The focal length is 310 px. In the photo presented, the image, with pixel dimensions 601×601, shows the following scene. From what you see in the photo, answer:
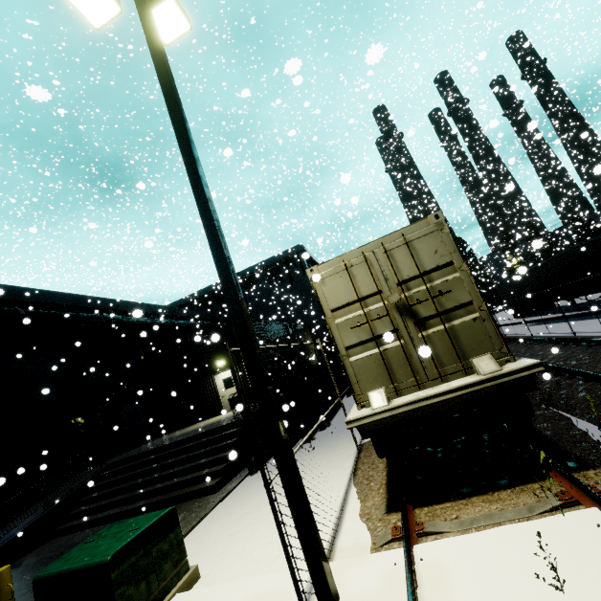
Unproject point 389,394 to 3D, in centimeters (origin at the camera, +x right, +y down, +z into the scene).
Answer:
(148, 158, 512)

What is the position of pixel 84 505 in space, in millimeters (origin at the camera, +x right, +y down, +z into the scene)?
(-7977, 7602, 11375)

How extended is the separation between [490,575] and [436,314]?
3233mm

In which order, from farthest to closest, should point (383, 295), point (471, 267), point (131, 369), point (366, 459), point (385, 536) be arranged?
point (471, 267), point (131, 369), point (366, 459), point (383, 295), point (385, 536)

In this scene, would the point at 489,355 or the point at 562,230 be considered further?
the point at 562,230

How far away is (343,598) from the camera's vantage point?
329 cm

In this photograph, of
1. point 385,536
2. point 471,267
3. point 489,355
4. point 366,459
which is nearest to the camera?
point 385,536

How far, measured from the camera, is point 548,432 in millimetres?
5454

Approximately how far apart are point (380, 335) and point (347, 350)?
630 millimetres

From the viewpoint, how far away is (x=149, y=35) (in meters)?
4.83

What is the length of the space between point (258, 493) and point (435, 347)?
6071 millimetres

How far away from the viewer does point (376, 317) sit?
5.32m

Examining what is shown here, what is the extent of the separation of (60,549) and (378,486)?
9.67 m

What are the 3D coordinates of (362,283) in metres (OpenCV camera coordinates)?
(1.10, -0.29, 5.46)

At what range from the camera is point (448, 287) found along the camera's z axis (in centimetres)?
504

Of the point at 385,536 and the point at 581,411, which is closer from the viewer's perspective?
the point at 385,536

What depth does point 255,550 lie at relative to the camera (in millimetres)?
5216

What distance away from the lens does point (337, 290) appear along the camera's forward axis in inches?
220

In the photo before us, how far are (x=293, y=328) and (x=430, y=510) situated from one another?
24.3 meters

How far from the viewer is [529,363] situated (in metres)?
4.23

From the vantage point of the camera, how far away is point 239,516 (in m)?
6.89

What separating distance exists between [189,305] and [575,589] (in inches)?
1599

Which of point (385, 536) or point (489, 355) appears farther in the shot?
point (489, 355)
